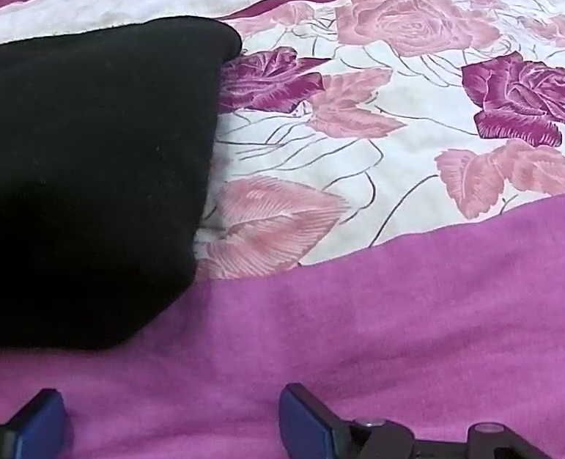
### Judging by depth only, is point (239, 454) nearer to the viewer than point (502, 264)? (yes/no)
Yes

### Not the pixel distance, the real one: how far is point (223, 375) from point (338, 429) in cm?
6.3

### Would you say point (338, 429) is behind point (426, 269), depth-wise, from the camera's view? (yes/no)
No

### Guess how far point (367, 396) is from the lens. Report lengths in cm.
14.8

### Between point (367, 396) and point (502, 264), what's the distance in cm?
6.4

### Of the two, point (223, 375) and point (377, 173), which is closest to the camera?
point (223, 375)

### What's the length of the vector from point (239, 454) to point (426, 269) in cm?
8.2

